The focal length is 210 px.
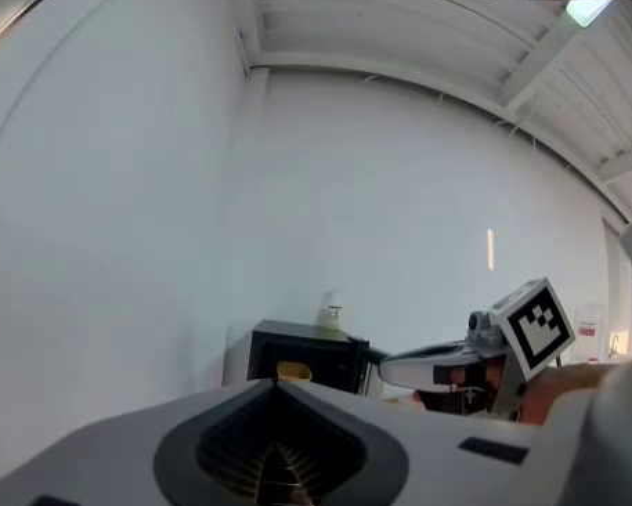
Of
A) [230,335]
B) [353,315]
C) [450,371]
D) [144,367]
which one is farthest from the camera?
[353,315]

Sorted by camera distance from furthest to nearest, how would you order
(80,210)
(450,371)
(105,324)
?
(105,324) → (80,210) → (450,371)

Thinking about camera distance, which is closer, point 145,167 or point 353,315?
point 145,167

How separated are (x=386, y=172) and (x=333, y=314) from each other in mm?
855

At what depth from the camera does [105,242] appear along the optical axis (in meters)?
0.328

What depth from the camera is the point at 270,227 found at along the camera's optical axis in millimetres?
1039

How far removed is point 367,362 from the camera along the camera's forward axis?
592mm

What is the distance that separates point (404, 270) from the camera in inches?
43.10

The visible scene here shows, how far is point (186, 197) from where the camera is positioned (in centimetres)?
68.5

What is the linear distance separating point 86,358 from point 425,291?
137.1 cm

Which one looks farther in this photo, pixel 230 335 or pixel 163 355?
pixel 230 335

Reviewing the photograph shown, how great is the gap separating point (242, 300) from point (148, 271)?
0.510m

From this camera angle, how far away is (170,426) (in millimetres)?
42

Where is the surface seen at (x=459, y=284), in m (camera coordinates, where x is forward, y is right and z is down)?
(1.126, 0.834, 0.158)

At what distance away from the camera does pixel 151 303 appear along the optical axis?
501 millimetres

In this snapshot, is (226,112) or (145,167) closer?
(145,167)

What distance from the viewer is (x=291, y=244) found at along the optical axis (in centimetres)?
104.0

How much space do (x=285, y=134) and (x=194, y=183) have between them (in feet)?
2.206

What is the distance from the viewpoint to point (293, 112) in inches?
47.72

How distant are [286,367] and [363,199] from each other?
908 mm

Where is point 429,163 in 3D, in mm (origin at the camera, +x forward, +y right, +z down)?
(1256, 723, -562)

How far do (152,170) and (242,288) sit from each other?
0.650 m

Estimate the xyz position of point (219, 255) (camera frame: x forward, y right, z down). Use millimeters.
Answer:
(932, -462, 3)
